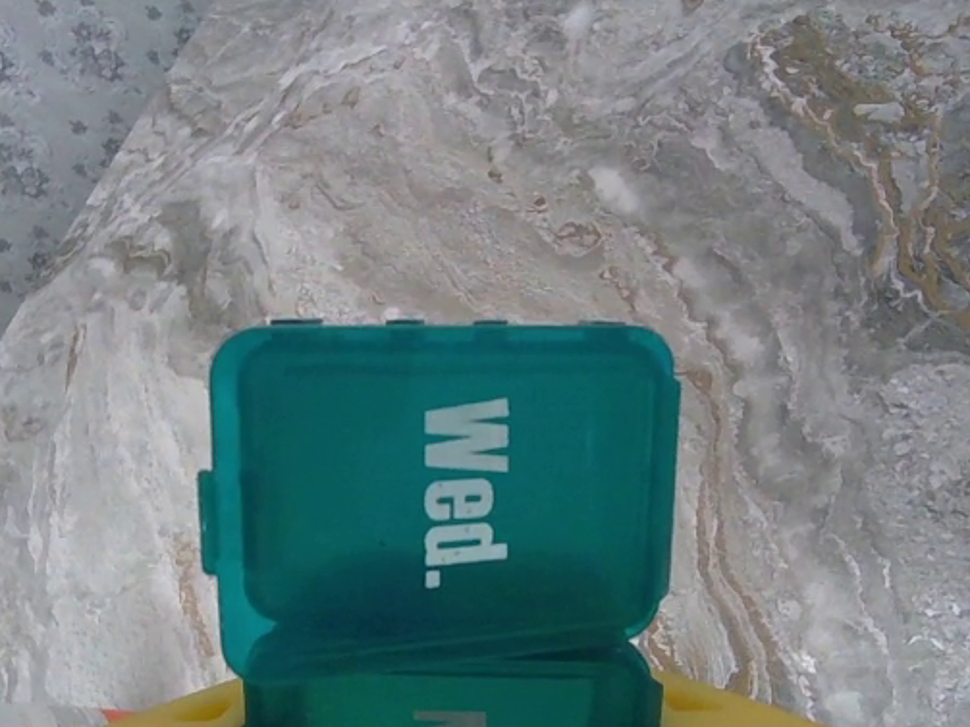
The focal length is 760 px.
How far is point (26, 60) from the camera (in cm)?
57.2
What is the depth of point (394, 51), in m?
0.437
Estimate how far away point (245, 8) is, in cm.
56.0
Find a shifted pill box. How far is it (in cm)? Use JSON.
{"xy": [427, 494], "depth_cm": 6.8}
